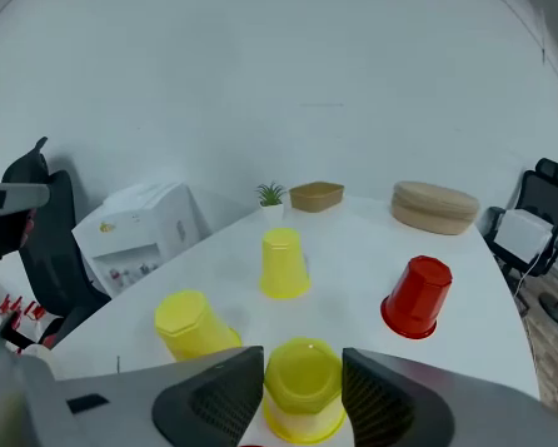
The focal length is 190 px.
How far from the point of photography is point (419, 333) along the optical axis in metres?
0.152

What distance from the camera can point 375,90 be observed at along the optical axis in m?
0.632

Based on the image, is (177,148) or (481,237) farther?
(177,148)

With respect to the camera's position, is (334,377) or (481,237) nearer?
(334,377)

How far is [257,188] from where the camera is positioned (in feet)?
2.466

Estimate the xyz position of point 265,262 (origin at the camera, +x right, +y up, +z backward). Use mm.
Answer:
(-17, -49, -236)

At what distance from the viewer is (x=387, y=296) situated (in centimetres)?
22.0

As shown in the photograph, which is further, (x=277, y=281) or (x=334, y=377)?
(x=277, y=281)

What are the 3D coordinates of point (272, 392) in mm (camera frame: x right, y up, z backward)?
(-8, -106, -92)

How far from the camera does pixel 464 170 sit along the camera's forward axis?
80.0 centimetres

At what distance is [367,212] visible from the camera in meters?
0.492

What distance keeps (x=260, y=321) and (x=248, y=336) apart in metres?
0.025

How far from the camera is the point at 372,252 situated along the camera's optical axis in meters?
0.319

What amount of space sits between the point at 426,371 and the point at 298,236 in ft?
0.643

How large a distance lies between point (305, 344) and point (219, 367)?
59 mm

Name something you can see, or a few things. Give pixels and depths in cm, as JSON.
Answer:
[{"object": "upturned yellow cup", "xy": [304, 420], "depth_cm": 8.2}]

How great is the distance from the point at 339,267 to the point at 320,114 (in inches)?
24.05

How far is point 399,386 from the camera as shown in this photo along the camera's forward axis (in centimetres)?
4.4
